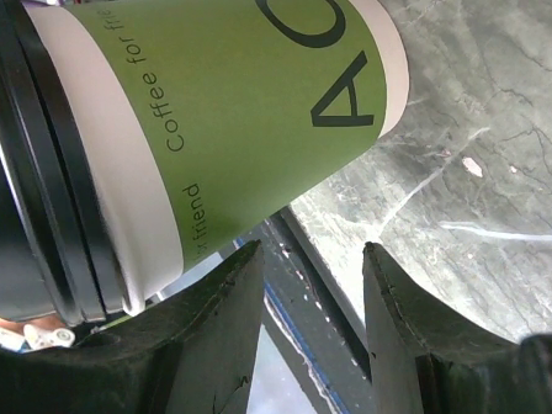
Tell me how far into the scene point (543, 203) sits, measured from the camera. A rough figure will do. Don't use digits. fourteen centimetres
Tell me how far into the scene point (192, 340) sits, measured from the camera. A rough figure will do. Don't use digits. eight centimetres
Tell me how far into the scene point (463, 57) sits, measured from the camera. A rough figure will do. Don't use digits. fourteen centimetres
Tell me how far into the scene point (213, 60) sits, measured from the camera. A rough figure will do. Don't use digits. twelve centimetres
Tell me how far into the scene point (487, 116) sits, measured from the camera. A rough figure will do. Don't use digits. fourteen centimetres
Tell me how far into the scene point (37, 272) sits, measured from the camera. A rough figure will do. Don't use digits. eleven centimetres
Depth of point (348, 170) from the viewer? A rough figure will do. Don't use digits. twenty-two centimetres
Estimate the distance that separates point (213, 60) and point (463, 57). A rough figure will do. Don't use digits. eight centimetres
